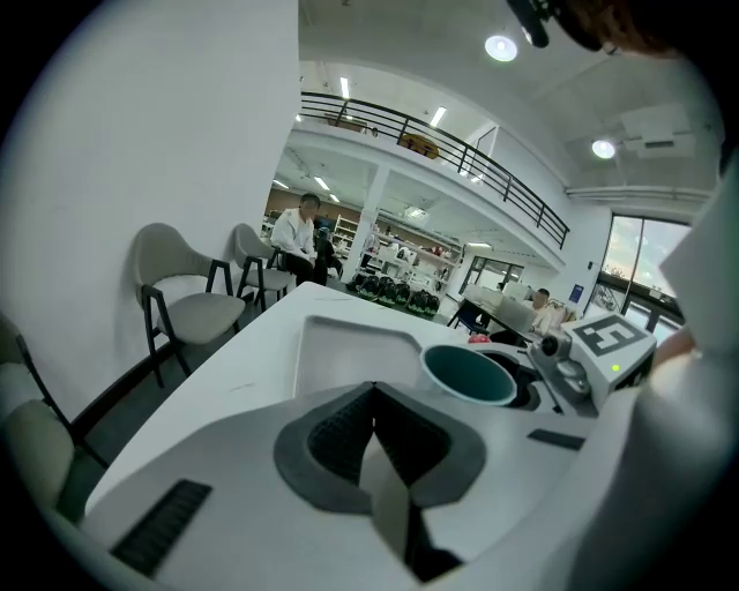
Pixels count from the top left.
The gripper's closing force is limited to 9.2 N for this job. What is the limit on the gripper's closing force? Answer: The closing force is limited to 9.2 N.
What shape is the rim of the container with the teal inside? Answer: Round
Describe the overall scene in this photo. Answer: A gripper is held over a white table in a large, bright indoor space with an upper level behind a dark railing. Chairs stand along the white wall on the left, and a couple of people are seated in the background. Shelves and large windows can be seen farther back.
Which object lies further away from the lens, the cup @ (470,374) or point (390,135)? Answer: point (390,135)
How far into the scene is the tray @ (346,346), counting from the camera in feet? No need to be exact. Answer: 1
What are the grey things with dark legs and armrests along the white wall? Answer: They are chairs.
